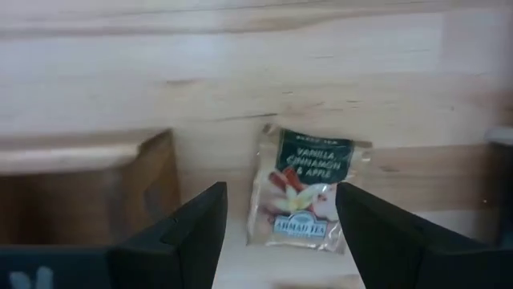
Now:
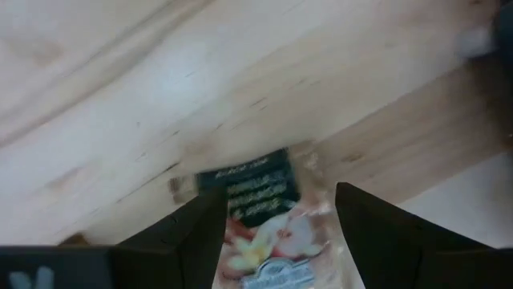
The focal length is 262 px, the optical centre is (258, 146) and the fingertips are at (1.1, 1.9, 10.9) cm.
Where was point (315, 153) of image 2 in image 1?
[369, 154]
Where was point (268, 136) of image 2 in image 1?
[348, 127]
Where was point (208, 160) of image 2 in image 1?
[298, 123]
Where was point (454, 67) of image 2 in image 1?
[479, 143]
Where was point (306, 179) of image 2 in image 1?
[355, 168]
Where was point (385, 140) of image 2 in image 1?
[413, 168]
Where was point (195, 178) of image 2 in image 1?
[281, 132]
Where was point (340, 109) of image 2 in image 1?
[399, 133]
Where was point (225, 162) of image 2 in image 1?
[308, 130]
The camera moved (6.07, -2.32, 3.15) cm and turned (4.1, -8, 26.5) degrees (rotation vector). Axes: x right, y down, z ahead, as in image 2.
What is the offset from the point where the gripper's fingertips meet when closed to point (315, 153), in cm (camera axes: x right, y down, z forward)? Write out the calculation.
Same point in image 1: (369, 154)
Lens distortion: small
Without the rotation = (369, 154) rotated by (-4.1, 8, -26.5) degrees = (409, 111)
Shift in x = 409 - 315 = 94 px
Pixels from centre = 409 - 258 = 151 px
Depth = (focal length * move right - pixels from centre * move ahead) / shift = (262 * 6.07 - 151 * 3.15) / 94 = (1590.34 - 475.65) / 94 = 1114.69 / 94 = 11.9 cm
Right of the camera = (x - centre x) * depth / focal length = (315 - 258) * 11.9 / 262 = 2.6 cm
Down from the camera = (y - centre y) * depth / focal length = (153 - 146) * 11.9 / 262 = 0.3 cm
Offset = (right, down, depth) - fingertips = (2.6, 0.3, 11.9) - (1.1, 1.9, 10.9) = (1.5, -1.6, 1.0) cm
Between the fingers? maybe
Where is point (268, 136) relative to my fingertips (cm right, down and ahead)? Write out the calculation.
Same point in image 1: (348, 127)
Lens distortion: small
Without the rotation = (348, 127) rotated by (-4.1, 8, -26.5) degrees = (374, 96)
Shift in x = 374 - 268 = 106 px
Pixels from centre = 374 - 258 = 116 px
Depth = (focal length * move right - pixels from centre * move ahead) / shift = (262 * 6.07 - 116 * 3.15) / 106 = (1590.34 - 365.4) / 106 = 1224.94 / 106 = 11.6 cm
Right of the camera = (x - centre x) * depth / focal length = (268 - 258) * 11.6 / 262 = 0.4 cm
Down from the camera = (y - centre y) * depth / focal length = (136 - 146) * 11.6 / 262 = -0.4 cm
Offset = (right, down, depth) - fingertips = (0.4, -0.4, 11.6) - (1.1, 1.9, 10.9) = (-0.7, -2.3, 0.7) cm
Between the fingers? no
